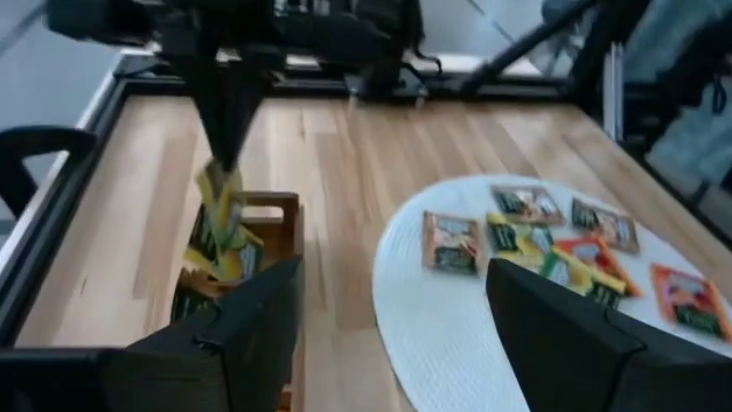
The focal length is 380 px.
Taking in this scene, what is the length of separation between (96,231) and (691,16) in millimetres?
1006

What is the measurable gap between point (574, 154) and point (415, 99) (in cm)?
25.6

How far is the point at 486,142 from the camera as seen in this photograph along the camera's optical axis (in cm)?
55.4

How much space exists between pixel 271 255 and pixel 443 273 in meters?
0.166

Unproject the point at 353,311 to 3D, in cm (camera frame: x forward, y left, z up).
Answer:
(33.1, 1.1, -9.2)

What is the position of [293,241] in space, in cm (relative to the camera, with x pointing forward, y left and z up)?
(34.9, 6.6, -3.2)

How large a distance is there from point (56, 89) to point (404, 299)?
242.5 centimetres

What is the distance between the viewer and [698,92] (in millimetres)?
728

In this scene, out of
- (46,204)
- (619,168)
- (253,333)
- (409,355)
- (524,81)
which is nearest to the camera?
(253,333)

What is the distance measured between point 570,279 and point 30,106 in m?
2.419

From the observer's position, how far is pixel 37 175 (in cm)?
39.0

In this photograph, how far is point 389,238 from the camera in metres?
0.393

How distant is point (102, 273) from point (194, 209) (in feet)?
0.324

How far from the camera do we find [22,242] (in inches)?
12.57

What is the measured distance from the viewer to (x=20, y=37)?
7.579 feet

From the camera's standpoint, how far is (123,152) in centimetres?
43.5

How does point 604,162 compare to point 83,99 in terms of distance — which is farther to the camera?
point 83,99

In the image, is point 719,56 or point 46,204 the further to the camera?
point 719,56

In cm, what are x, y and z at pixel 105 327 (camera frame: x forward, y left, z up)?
(29.2, 20.2, -9.4)

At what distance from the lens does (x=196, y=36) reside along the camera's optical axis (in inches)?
8.81

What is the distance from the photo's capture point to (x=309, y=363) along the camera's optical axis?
293mm

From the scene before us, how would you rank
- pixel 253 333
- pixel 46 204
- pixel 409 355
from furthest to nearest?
pixel 46 204
pixel 409 355
pixel 253 333

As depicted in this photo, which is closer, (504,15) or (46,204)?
(46,204)
